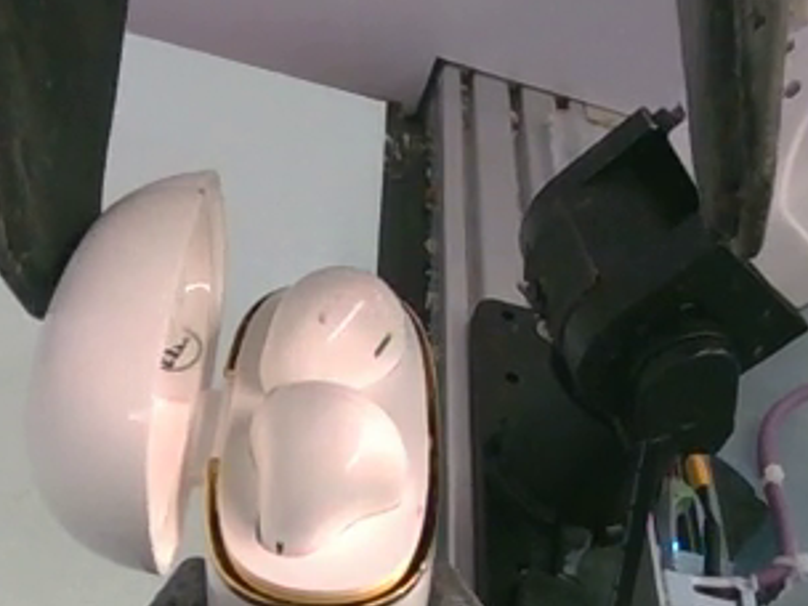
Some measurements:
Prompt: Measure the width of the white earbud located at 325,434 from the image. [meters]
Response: 0.014 meters

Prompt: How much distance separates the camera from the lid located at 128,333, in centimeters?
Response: 10.3 centimeters

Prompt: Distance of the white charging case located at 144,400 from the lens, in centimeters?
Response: 9.9 centimeters

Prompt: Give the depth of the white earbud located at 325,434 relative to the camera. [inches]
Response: 4.2 inches

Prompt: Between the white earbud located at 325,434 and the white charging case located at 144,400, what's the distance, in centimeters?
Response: 1.7 centimeters

